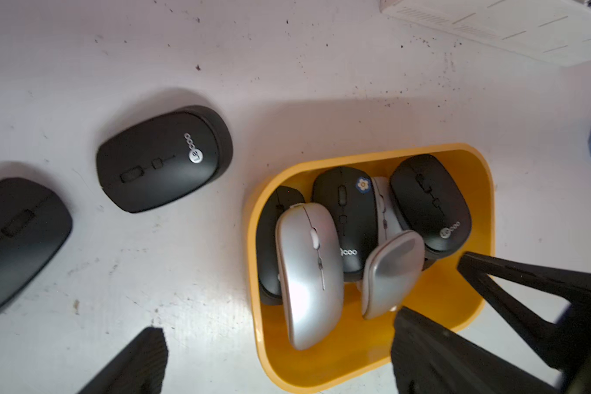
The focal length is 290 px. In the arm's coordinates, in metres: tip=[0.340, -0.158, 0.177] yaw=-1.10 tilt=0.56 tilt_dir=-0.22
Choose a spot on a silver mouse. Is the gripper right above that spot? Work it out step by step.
Silver mouse: at (311, 277)
Where the gripper would land: (205, 235)
Error right in the picture ≈ 0.070 m
Error up in the picture ≈ -0.024 m
Picture right, in the arm's axes = (cos(yaw), sin(yaw)) = (cos(-1.10), sin(-1.10)) = (0.454, -0.891)
Picture up, in the arm's axes = (-sin(yaw), cos(yaw)) = (0.891, 0.454)
Move = error right * picture right + error up * picture up = 0.070 * (0.454, -0.891) + (-0.024) * (0.891, 0.454) = (0.010, -0.073) m
New position = tip + move = (0.340, -0.158) + (0.010, -0.073) = (0.350, -0.231) m
Length of the move = sqrt(0.010^2 + (-0.073)^2) = 0.074 m
Lined up (within 0.02 m)? 0.074 >= 0.02, so no
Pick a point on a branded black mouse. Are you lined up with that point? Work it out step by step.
Branded black mouse: at (433, 212)
Where the gripper would land: (205, 235)
Error right in the picture ≈ 0.193 m
Error up in the picture ≈ 0.015 m
Picture right, in the arm's axes = (cos(yaw), sin(yaw)) = (cos(-1.10), sin(-1.10)) = (0.454, -0.891)
Picture up, in the arm's axes = (-sin(yaw), cos(yaw)) = (0.891, 0.454)
Move = error right * picture right + error up * picture up = 0.193 * (0.454, -0.891) + 0.015 * (0.891, 0.454) = (0.101, -0.165) m
New position = tip + move = (0.340, -0.158) + (0.101, -0.165) = (0.441, -0.323) m
Length of the move = sqrt(0.101^2 + (-0.165)^2) = 0.193 m
Lined up (within 0.02 m)? 0.193 >= 0.02, so no
